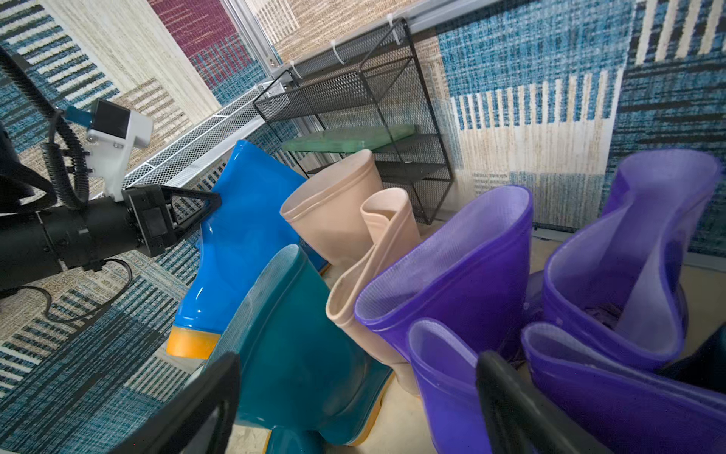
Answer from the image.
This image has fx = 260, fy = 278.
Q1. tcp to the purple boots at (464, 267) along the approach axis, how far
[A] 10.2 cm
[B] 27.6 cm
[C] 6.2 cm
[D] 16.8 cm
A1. A

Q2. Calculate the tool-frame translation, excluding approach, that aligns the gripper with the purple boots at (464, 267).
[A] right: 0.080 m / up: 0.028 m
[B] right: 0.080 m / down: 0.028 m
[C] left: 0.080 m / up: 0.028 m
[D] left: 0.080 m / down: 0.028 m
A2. B

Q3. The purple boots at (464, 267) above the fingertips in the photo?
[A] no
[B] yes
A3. B

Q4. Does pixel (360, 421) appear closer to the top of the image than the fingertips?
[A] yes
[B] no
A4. B

